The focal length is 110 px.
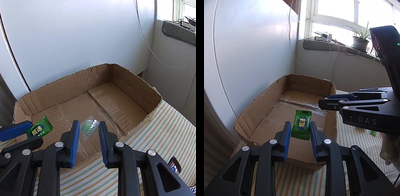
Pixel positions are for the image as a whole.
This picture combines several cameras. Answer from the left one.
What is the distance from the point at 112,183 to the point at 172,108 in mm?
229

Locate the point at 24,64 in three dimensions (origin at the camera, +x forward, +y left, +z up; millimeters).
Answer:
(183, 156, 74)

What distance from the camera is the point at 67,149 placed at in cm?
7.4

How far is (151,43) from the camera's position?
0.483 m

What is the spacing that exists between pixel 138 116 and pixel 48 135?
0.194 meters

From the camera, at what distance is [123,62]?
423 mm

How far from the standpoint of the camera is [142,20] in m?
0.342

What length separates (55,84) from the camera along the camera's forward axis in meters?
0.224

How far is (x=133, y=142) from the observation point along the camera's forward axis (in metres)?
0.187

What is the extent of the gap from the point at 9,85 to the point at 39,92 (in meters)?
0.074

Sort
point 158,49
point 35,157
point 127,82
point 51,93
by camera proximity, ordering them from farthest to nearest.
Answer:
1. point 158,49
2. point 127,82
3. point 51,93
4. point 35,157

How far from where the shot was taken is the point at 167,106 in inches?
9.47

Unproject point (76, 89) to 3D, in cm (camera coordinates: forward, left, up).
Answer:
(26.1, 5.2, 2.0)

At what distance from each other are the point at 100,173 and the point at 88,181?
24 mm

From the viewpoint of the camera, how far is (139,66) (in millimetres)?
531

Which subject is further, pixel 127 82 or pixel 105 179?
pixel 127 82

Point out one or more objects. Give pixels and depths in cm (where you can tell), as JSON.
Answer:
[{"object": "striped cloth", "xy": [174, 136], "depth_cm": 18.0}, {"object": "chocolate bar", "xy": [174, 166]}, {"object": "clear-wrapped green candy", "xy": [89, 128]}]

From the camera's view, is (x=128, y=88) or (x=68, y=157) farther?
(x=128, y=88)
